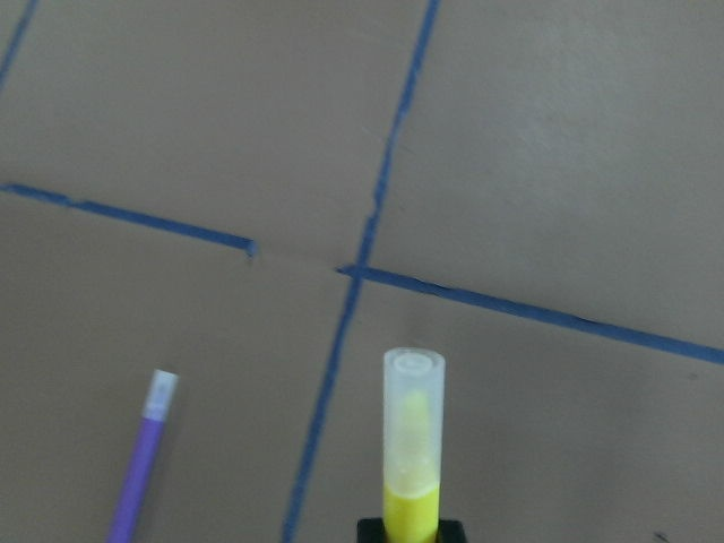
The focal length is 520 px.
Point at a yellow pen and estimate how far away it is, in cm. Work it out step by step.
Location: (413, 370)
Opposite edges: (384, 445), (440, 445)
Span in the image = 440 - 384 = 56 px
True span: about 1.7 cm
Depth = focal length * true span / span in the image = 520 * 1.7 / 56 = 15.8 cm
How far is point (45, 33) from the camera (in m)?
0.506
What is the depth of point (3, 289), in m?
0.446
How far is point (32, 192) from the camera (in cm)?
46.5
